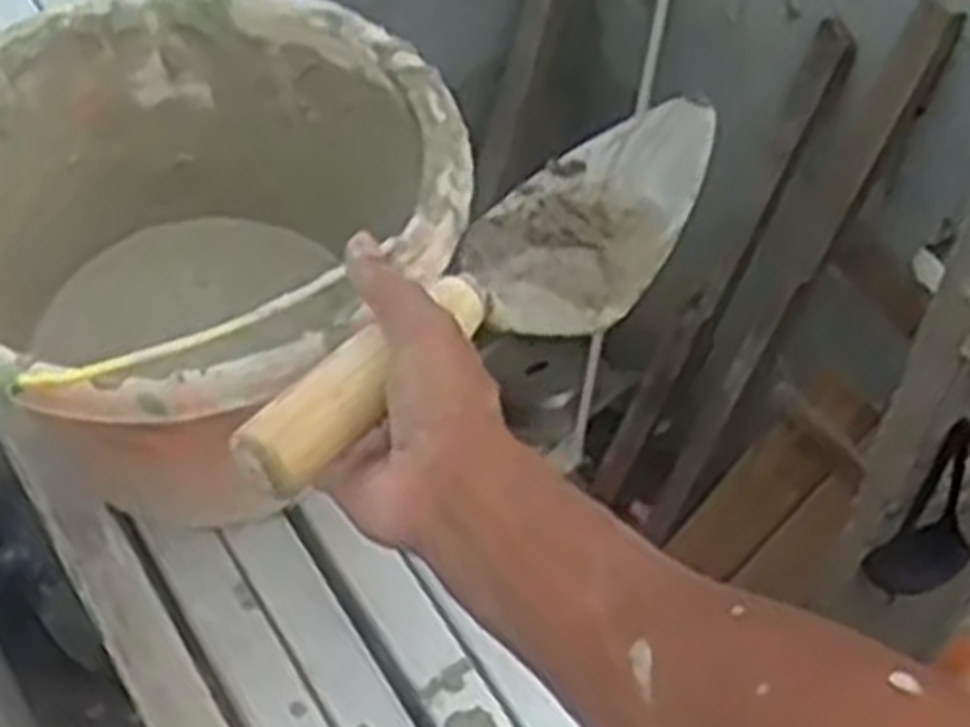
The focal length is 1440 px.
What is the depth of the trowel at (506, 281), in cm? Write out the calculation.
Edge pixels: (249, 472), (716, 122)
Real size ≈ 25.8 cm
Size in pixels = √((716 − 249)² + (472 − 122)²) = 584 px
Depth = focal length × real size / size in pixels = 1440 × 25.8 / 584 = 63.6 cm
